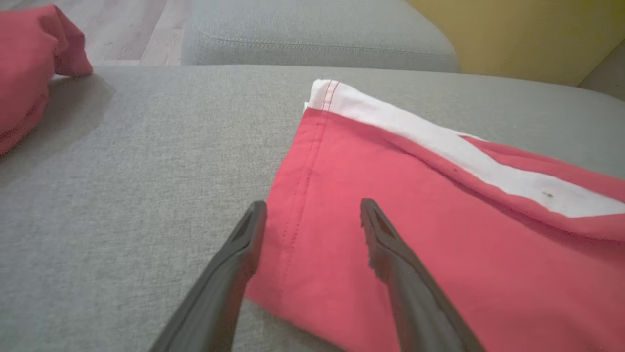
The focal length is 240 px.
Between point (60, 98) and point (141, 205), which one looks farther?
point (60, 98)

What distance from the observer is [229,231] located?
0.405 ft

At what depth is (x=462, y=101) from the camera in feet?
0.81

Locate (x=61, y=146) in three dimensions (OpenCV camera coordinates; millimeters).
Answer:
(-161, -26, 145)

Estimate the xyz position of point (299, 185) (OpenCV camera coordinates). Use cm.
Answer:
(-0.8, -0.1, 14.0)

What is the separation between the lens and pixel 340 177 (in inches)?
5.80

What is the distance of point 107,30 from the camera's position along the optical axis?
1.01 meters

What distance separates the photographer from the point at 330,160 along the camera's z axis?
0.15 metres

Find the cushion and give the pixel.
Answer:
(30, 73)

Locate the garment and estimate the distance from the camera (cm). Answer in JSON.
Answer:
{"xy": [439, 220], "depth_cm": 13.1}

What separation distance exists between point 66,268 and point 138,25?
1.44 metres

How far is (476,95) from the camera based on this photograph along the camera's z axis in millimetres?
265

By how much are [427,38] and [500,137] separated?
372 millimetres

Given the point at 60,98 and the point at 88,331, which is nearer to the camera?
the point at 88,331

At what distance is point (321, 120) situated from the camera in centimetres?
17.4

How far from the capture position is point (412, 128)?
0.16 meters

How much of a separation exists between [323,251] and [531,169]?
15.4 cm

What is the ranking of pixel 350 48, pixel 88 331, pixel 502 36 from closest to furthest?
1. pixel 88 331
2. pixel 350 48
3. pixel 502 36

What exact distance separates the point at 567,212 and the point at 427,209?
0.09 metres
